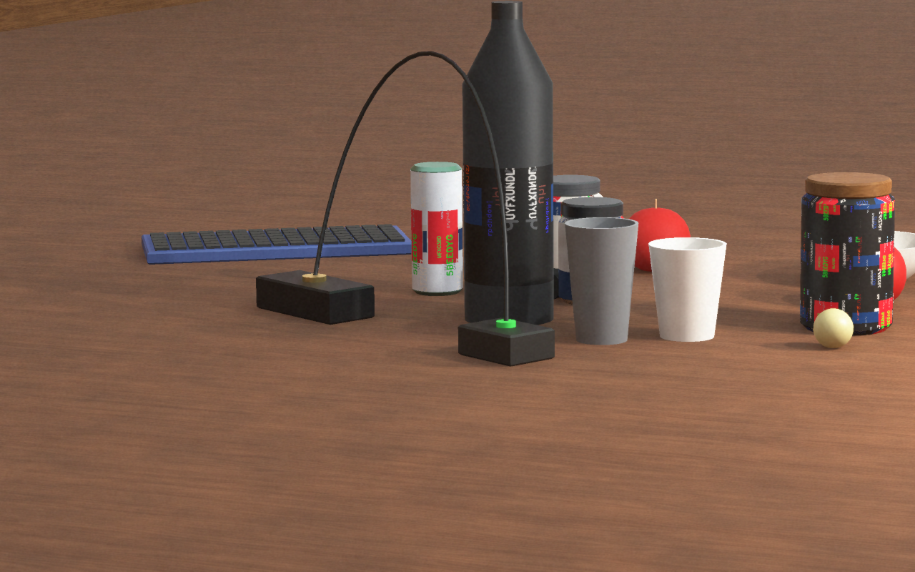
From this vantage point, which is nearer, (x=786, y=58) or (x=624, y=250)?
(x=624, y=250)

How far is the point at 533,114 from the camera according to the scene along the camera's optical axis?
2474 millimetres

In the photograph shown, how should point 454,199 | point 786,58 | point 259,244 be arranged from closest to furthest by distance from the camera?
point 454,199 → point 259,244 → point 786,58

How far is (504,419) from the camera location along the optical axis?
2121 mm

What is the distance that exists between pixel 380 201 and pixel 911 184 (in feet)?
2.334

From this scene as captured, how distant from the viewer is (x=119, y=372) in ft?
7.596

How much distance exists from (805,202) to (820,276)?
0.234ft

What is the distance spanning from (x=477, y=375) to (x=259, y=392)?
0.650ft

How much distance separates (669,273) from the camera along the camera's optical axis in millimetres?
2412

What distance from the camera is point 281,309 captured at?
8.469 ft

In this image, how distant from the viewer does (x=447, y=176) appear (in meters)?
2.647

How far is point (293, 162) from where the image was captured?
3.720 m

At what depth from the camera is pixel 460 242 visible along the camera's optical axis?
105.23 inches

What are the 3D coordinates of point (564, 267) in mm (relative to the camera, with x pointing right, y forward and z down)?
(108, 2608, -19)

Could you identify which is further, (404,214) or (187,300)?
(404,214)

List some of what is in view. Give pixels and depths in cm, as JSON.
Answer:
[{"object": "ball", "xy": [833, 328], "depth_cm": 236.9}, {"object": "keyboard", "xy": [274, 244], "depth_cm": 290.6}]

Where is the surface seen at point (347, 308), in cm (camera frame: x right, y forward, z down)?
(-10.8, 253.3, 2.2)

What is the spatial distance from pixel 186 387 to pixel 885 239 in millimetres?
678
